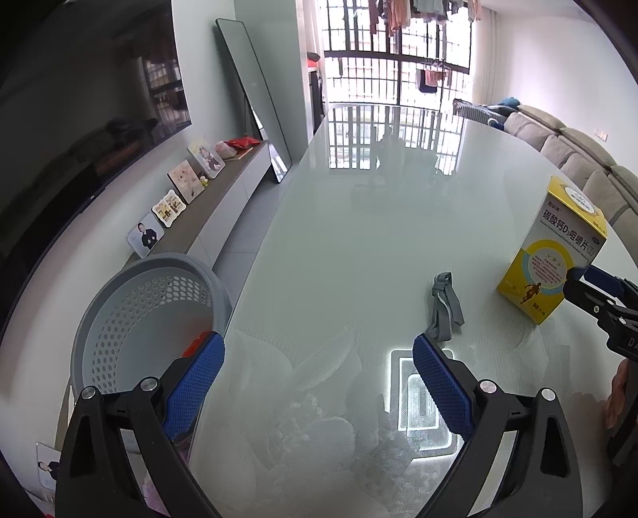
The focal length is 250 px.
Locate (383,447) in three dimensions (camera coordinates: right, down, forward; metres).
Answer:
(0.041, 0.116, 0.121)

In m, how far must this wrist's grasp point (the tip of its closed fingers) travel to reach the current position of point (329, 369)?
0.05

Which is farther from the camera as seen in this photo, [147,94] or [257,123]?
[257,123]

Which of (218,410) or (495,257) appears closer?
(218,410)

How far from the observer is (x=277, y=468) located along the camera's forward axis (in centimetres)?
11.5

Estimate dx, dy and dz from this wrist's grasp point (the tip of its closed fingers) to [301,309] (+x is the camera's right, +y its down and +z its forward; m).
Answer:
(-0.014, 0.000, 0.070)

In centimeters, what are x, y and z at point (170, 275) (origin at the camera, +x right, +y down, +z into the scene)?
(-20.9, 1.2, 30.1)

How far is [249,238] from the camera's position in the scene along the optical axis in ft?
4.59

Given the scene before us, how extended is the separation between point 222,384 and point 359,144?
0.48 metres

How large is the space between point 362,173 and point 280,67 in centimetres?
190.3

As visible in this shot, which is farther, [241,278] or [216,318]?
[241,278]

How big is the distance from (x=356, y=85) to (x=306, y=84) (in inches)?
67.71

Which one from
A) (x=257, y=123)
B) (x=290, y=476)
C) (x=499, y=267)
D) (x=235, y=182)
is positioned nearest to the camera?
(x=290, y=476)

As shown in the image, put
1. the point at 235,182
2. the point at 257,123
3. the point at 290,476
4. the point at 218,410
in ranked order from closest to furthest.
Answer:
the point at 290,476
the point at 218,410
the point at 235,182
the point at 257,123

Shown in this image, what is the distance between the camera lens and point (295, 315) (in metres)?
0.20

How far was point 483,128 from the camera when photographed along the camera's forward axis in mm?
669

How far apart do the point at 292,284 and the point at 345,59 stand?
3857 mm

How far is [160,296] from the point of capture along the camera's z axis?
32.3cm

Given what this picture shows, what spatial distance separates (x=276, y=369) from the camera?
16.5cm

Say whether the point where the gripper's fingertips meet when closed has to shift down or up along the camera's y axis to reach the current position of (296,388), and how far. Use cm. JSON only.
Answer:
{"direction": "down", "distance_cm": 5.0}

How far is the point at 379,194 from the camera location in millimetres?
316

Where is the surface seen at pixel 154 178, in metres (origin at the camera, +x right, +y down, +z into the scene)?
(-0.752, -0.406, 0.880)

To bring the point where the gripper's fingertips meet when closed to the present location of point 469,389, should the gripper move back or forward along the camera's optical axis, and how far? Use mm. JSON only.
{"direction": "back", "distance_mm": 66}

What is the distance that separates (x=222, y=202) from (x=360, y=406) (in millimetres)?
1102

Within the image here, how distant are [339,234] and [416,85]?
143.87 inches

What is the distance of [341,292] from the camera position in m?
0.21

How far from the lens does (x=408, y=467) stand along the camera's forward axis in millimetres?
108
